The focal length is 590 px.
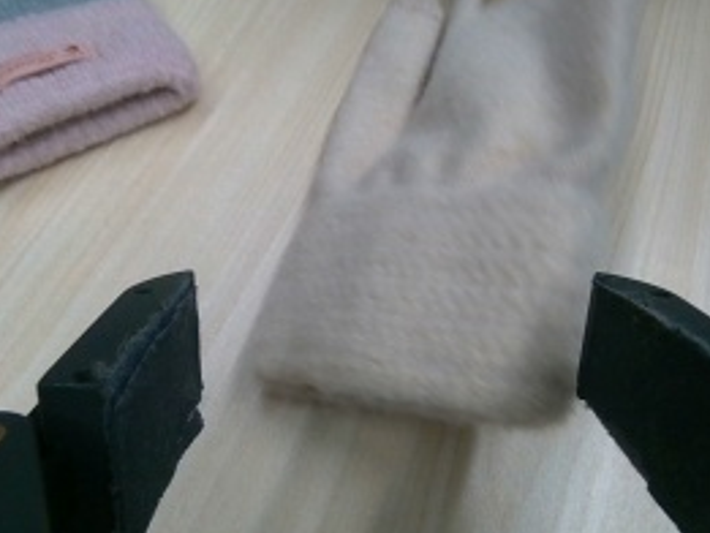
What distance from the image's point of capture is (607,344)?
0.092 metres

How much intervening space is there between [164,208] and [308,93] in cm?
6.4

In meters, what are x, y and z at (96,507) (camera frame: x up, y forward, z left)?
(-0.029, 0.068, 0.031)

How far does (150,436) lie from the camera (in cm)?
7.8

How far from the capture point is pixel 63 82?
0.172m

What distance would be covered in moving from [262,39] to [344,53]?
0.031m

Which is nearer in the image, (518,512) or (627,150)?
(518,512)

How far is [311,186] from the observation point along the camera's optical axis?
0.179 metres

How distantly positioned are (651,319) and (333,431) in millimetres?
80

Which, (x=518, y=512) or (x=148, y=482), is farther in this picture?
(x=518, y=512)

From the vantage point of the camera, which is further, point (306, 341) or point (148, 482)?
point (306, 341)

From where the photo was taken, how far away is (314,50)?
21.3cm

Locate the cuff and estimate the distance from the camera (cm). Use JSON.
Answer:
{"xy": [431, 308], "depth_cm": 13.2}

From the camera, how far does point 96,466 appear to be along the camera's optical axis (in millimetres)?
67

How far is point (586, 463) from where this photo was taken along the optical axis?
13.9 centimetres

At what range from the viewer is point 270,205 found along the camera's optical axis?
0.573 feet

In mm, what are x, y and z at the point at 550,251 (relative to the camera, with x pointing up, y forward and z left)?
(3, 126, -41)

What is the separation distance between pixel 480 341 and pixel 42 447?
0.286ft
